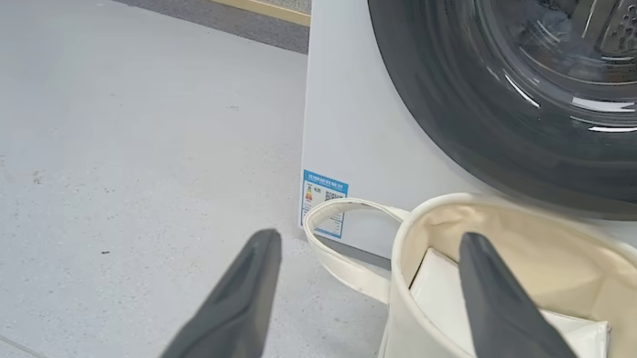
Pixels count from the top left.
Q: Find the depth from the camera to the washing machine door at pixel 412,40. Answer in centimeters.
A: 43.9 cm
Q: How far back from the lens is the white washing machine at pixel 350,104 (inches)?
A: 21.4 in
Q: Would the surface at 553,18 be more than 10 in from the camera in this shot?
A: yes
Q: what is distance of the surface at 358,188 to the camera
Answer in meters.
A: 0.616 m
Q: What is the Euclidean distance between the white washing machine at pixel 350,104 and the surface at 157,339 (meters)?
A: 0.384 m
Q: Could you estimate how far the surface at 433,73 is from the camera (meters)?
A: 0.449 m
